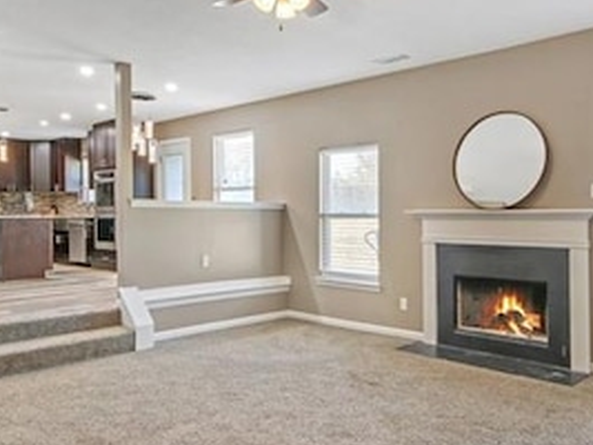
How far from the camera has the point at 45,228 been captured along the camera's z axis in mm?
8353

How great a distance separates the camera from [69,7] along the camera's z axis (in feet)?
14.2

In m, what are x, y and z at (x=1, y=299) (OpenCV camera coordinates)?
(-3.03, 0.81, 6.40)

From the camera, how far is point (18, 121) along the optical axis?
9595 millimetres

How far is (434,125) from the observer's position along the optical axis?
558 cm

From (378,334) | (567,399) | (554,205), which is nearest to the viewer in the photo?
(567,399)

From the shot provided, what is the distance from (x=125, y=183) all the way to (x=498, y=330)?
3.73 metres

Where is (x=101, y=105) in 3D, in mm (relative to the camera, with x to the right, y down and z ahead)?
(-2559, -1537, 8180)

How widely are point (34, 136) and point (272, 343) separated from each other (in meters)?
7.85

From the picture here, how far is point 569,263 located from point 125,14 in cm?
384

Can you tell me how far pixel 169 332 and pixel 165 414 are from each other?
2275mm

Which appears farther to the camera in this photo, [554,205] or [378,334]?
[378,334]

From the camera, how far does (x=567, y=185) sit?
4621 mm

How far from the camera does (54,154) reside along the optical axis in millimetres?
11508

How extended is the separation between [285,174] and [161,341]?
2454mm

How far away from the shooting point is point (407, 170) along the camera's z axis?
5803mm

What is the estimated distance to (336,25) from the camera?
4559 mm

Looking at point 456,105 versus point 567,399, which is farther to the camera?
point 456,105

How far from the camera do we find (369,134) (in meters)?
6.17

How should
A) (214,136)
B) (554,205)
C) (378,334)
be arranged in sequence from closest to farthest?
(554,205) < (378,334) < (214,136)

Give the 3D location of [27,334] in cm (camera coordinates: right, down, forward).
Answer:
(-222, 95, 514)

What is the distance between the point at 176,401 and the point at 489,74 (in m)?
3.71

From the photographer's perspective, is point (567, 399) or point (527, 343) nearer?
point (567, 399)
